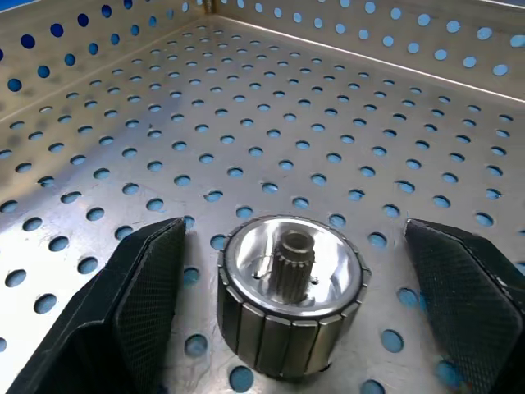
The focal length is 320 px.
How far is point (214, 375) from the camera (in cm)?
8.1
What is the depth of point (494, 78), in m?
0.17
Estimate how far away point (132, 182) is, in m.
0.12
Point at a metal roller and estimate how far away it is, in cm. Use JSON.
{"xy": [294, 278], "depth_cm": 7.1}
